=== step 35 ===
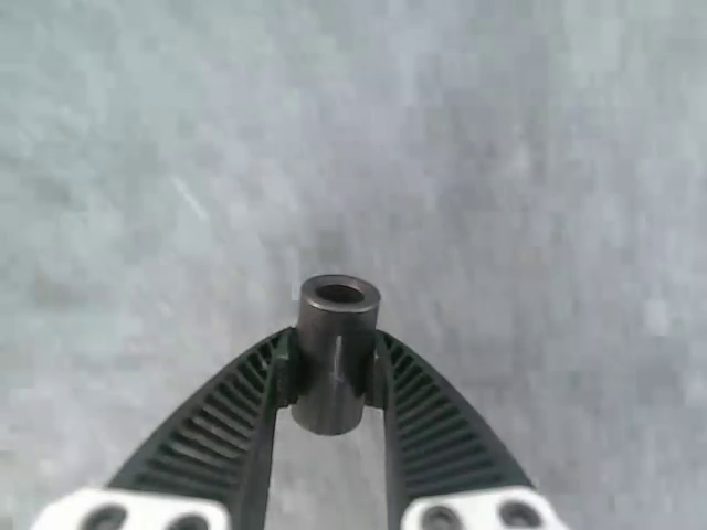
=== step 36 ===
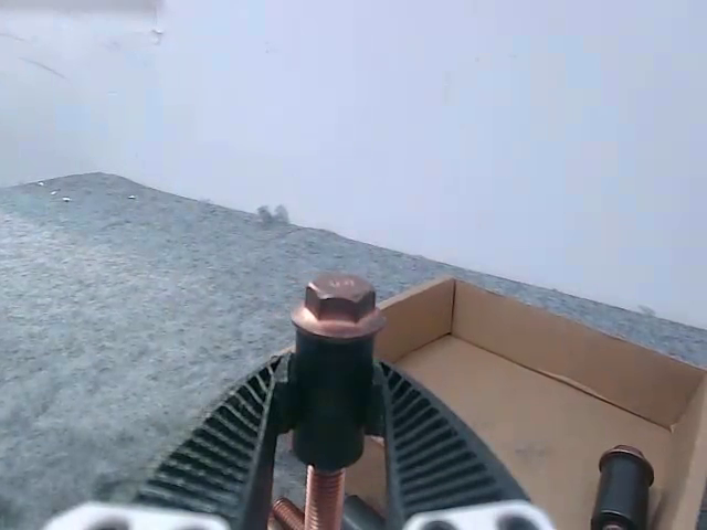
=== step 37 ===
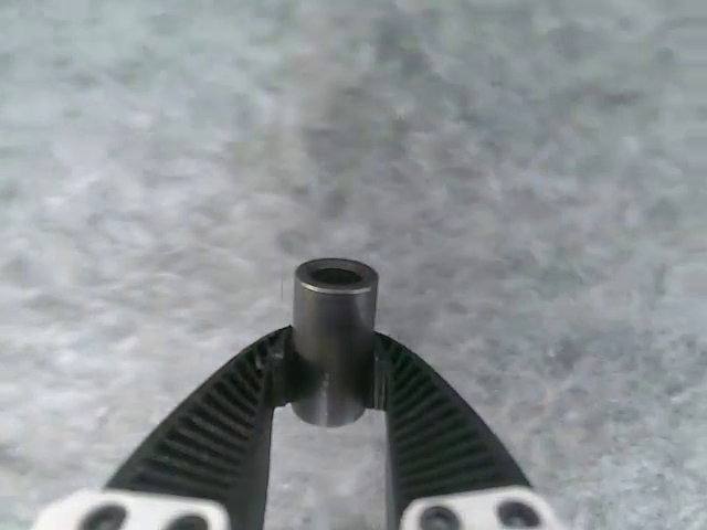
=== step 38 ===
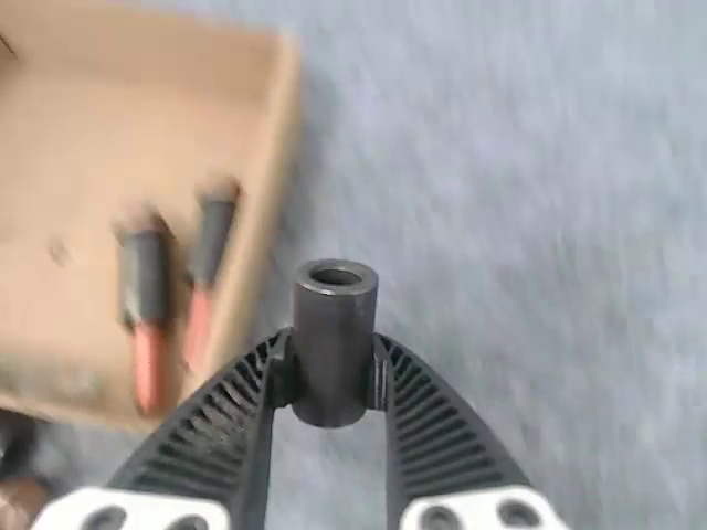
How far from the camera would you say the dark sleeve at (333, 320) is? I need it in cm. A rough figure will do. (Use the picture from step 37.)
11 cm
